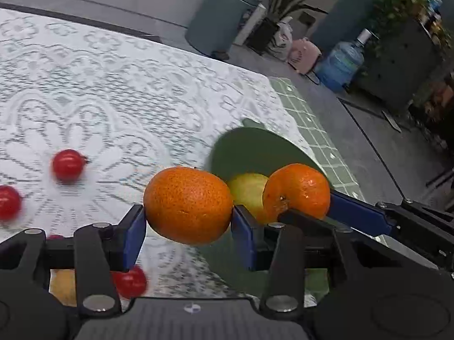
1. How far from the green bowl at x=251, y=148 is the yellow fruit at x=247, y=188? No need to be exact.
approx 6 cm
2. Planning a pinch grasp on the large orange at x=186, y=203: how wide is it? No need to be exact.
Best guess: 4 cm.
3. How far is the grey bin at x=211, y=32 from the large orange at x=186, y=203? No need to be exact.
150 cm or so.
